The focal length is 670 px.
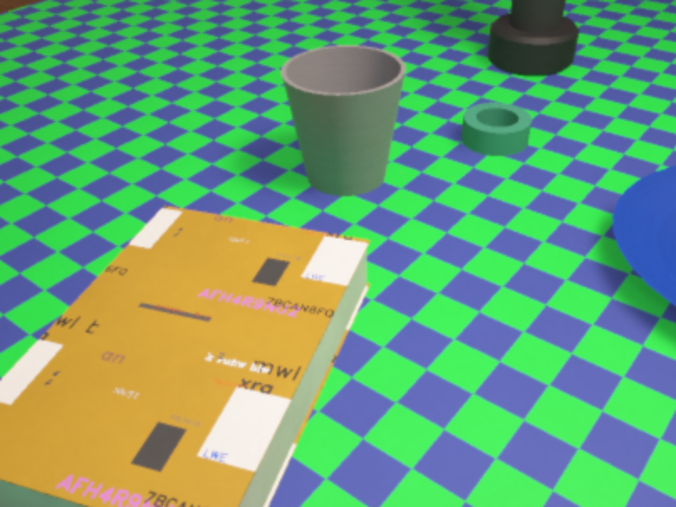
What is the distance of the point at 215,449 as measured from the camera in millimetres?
267

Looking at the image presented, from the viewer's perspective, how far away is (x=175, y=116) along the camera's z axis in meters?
0.583

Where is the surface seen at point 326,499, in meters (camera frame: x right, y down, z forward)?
(-0.005, 0.106, 0.283)

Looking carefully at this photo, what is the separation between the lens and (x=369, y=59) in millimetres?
477

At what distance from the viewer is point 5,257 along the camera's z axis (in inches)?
16.91

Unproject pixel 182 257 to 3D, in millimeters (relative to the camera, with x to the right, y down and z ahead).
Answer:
(-86, 3, 369)

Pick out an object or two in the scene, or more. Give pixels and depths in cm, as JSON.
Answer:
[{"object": "cup", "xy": [344, 121], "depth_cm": 42.9}, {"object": "book", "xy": [166, 393], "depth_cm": 29.1}]

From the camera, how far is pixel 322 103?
16.62 inches

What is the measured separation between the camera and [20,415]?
28.4 cm

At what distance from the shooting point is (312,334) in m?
0.318

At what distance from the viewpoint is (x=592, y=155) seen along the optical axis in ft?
1.666

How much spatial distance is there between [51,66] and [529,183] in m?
0.487
